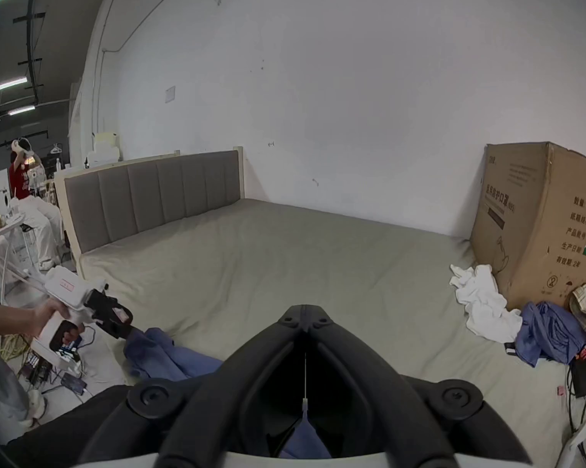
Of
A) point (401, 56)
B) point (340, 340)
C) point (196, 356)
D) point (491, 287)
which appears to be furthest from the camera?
point (401, 56)

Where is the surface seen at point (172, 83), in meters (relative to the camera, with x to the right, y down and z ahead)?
(-1.303, -1.543, 1.701)

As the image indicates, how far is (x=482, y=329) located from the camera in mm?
370

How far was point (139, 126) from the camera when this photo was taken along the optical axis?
233.2 centimetres

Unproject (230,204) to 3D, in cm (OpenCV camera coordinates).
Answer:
(-43.9, -20.4, 148.2)

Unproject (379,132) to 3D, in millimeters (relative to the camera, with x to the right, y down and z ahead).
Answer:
(443, -519, 980)

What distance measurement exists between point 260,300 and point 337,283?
227mm

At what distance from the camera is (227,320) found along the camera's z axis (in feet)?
1.598

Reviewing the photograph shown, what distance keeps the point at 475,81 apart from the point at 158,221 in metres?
1.784

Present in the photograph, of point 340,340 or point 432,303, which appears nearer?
point 340,340

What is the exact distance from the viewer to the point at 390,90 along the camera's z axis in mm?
864

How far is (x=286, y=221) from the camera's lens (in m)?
1.114

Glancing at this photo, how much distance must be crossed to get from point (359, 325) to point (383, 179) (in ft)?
2.742

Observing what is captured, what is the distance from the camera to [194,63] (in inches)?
57.72

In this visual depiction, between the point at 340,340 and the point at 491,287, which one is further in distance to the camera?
the point at 491,287

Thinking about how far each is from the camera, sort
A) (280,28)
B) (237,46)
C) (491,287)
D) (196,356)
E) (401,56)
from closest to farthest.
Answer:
(196,356) < (491,287) < (401,56) < (280,28) < (237,46)

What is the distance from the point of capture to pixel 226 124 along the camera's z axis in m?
1.492

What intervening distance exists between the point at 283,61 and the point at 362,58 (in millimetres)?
514

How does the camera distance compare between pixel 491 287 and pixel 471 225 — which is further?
pixel 471 225

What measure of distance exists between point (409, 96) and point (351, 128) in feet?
1.167

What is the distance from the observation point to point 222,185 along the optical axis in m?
1.400

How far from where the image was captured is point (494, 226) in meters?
0.584

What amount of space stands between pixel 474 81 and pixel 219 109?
1707 mm
